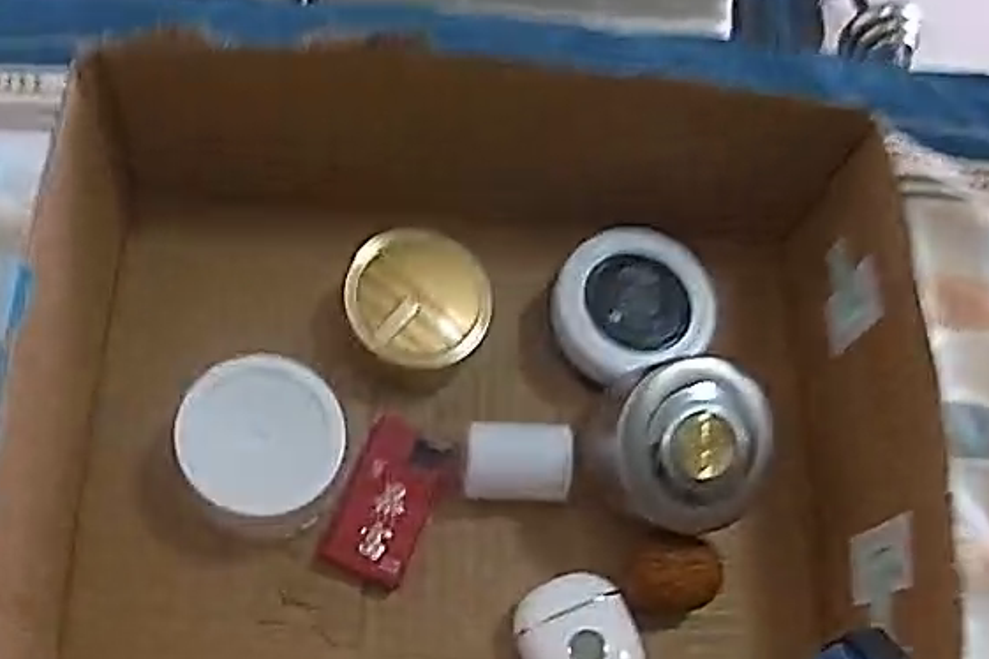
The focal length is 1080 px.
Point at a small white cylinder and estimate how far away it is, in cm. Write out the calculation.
Position in the image: (515, 462)
Edge pixels: (464, 463), (575, 463)
Apparent span = 575 - 464 = 111 px
Physical span ≈ 4.6 cm
Depth = focal length × physical span / apparent span = 1080 × 4.6 / 111 = 44.8 cm
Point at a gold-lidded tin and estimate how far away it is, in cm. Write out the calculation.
Position in the image: (415, 300)
Edge pixels: (341, 303), (492, 303)
Apparent span = 492 - 341 = 151 px
Physical span ≈ 6.6 cm
Depth = focal length × physical span / apparent span = 1080 × 6.6 / 151 = 47.2 cm
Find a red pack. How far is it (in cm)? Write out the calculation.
Position in the image: (386, 524)
Edge pixels: (349, 580), (420, 438)
Apparent span = √((420 - 349)² + (580 - 438)²) = 159 px
Physical span ≈ 6.8 cm
Depth = focal length × physical span / apparent span = 1080 × 6.8 / 159 = 46.2 cm
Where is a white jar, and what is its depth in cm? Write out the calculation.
Position in the image: (258, 439)
Edge pixels: (198, 376), (324, 502)
Apparent span = √((324 - 198)² + (502 - 376)²) = 178 px
Physical span ≈ 7.1 cm
Depth = focal length × physical span / apparent span = 1080 × 7.1 / 178 = 43.1 cm
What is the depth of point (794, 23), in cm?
144.3
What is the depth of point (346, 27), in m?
0.567
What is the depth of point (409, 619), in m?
0.431
